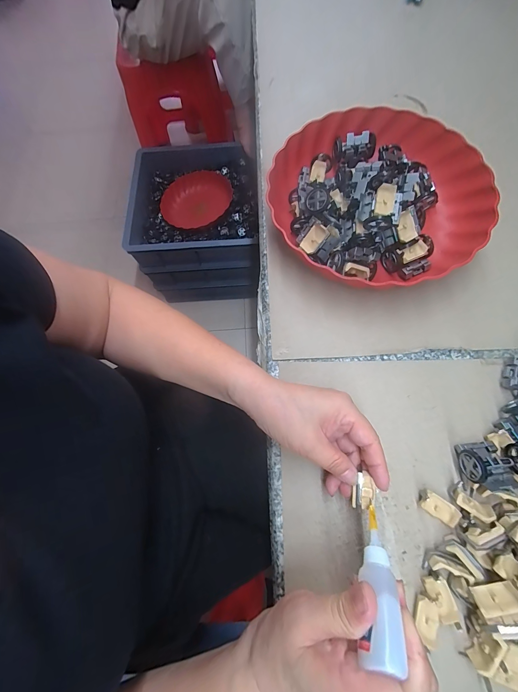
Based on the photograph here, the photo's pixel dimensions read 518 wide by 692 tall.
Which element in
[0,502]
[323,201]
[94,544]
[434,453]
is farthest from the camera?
[323,201]

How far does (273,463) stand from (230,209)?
0.911 metres

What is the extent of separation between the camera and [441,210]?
1.172 feet

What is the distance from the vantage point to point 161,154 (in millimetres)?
1062

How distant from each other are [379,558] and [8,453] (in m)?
0.239

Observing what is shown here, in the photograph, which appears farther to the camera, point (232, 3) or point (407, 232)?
point (232, 3)

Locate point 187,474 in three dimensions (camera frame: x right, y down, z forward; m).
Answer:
(-0.085, 0.154, 0.336)

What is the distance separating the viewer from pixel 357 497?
0.237 meters

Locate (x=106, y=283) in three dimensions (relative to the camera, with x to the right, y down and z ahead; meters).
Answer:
(-0.160, -0.066, 0.296)

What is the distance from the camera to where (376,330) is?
0.312 meters

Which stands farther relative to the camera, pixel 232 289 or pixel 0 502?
pixel 232 289

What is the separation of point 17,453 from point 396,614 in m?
0.233

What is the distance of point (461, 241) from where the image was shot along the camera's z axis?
0.317 metres

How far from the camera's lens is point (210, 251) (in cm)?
88.9

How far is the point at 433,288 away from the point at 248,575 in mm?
391

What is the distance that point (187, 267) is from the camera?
98.3 cm

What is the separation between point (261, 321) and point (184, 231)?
75.9 cm

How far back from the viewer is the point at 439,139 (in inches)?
13.76

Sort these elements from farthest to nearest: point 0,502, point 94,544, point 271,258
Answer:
point 271,258 > point 94,544 > point 0,502

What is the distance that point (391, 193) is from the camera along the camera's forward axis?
283 millimetres

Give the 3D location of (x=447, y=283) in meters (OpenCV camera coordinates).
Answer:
(0.221, -0.073, 0.330)

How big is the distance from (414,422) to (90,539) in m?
0.286
